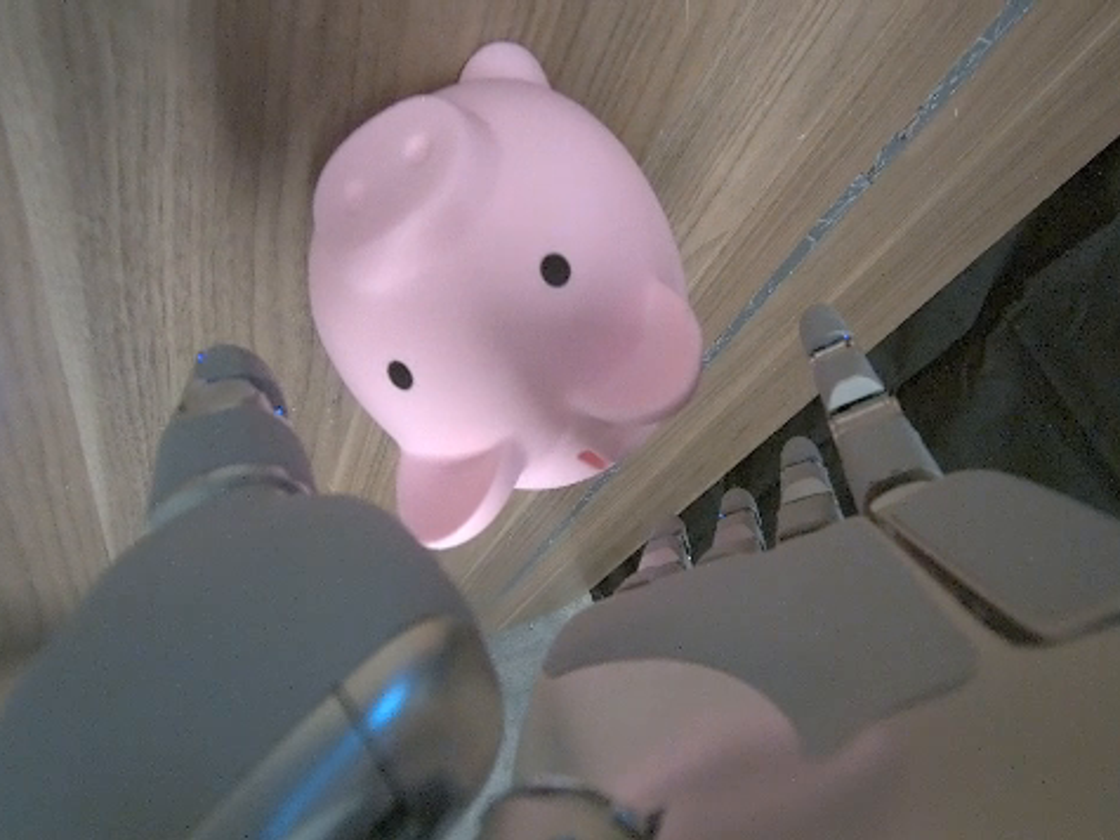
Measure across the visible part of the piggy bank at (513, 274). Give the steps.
True span ≈ 10.2 cm
Edges: (335, 366), (656, 201)
Span in pixels = √((656 - 335)² + (366 - 201)²) = 361 px
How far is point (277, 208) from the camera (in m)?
0.178
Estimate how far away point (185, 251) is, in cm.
17.6
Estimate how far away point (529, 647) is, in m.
1.003
